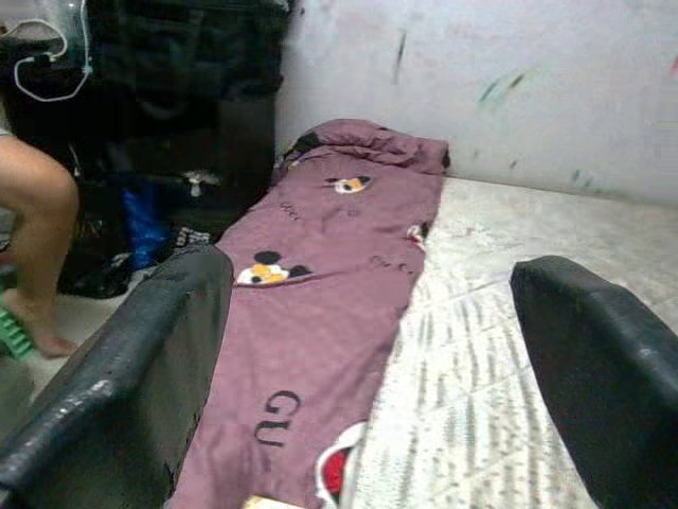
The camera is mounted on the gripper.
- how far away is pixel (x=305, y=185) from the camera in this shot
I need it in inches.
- 44.8 in
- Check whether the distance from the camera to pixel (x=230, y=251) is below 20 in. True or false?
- false
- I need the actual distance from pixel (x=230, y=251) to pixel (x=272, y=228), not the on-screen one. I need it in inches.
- 4.6 in
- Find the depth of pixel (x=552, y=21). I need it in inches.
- 44.6 in
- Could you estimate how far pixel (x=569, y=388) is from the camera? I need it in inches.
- 3.1 in
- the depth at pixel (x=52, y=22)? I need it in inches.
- 47.6 in
